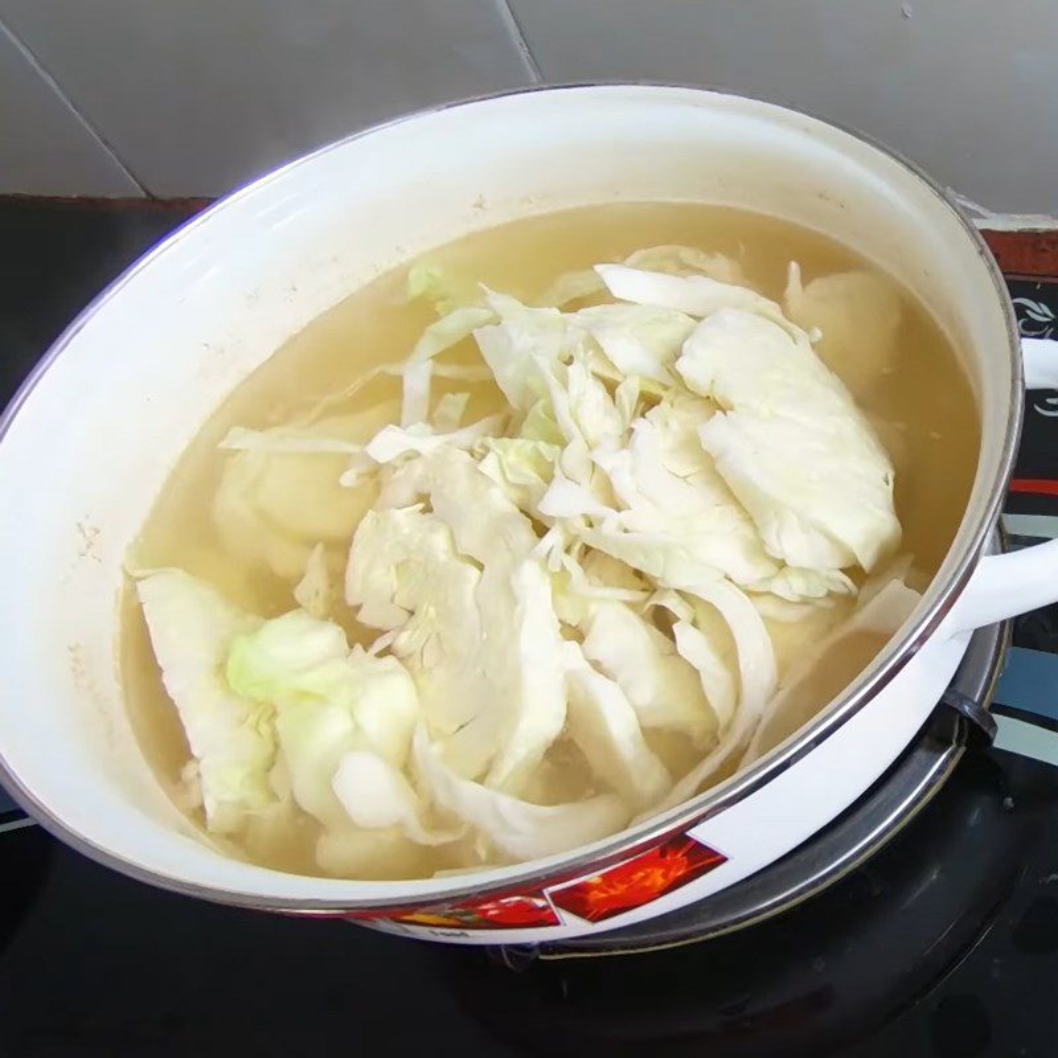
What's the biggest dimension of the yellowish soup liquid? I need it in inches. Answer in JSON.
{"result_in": 7.1}
